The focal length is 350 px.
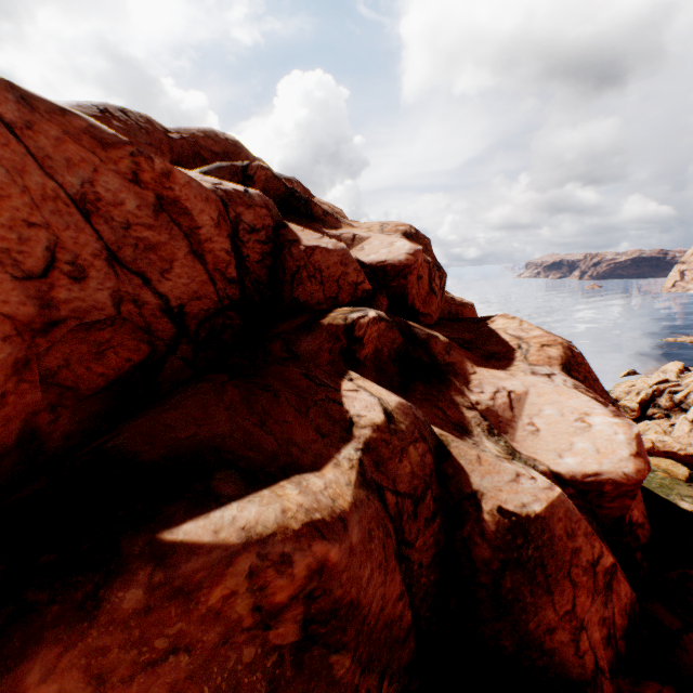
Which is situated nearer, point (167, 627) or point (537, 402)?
point (167, 627)

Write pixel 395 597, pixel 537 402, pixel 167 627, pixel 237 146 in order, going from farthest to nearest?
1. pixel 237 146
2. pixel 537 402
3. pixel 395 597
4. pixel 167 627

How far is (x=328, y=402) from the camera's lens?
1188 centimetres

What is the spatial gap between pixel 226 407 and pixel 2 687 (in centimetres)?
725

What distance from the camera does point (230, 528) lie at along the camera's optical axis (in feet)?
20.2

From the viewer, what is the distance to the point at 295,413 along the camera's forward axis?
11.1 m

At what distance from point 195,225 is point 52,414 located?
9727mm

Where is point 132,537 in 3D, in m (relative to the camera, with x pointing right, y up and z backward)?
(-3.36, -3.00, -5.44)

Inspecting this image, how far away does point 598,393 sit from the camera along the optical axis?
20109 millimetres

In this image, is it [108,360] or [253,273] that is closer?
[108,360]

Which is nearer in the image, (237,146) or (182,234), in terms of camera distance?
(182,234)

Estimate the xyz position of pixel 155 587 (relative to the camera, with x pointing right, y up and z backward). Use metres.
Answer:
(-2.87, -3.62, -5.21)

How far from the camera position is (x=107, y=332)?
11.7 meters

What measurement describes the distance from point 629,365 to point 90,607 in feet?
250

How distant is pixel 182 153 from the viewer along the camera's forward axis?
84.2 feet

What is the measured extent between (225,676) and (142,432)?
18.6 feet

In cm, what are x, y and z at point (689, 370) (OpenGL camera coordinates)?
(4170, -296, -4216)

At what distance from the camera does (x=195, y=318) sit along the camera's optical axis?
16.0m

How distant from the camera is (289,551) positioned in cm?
637

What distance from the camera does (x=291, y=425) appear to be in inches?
420

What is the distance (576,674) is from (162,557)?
12803mm

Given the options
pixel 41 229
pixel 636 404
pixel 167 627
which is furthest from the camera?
pixel 636 404

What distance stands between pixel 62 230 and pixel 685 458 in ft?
153
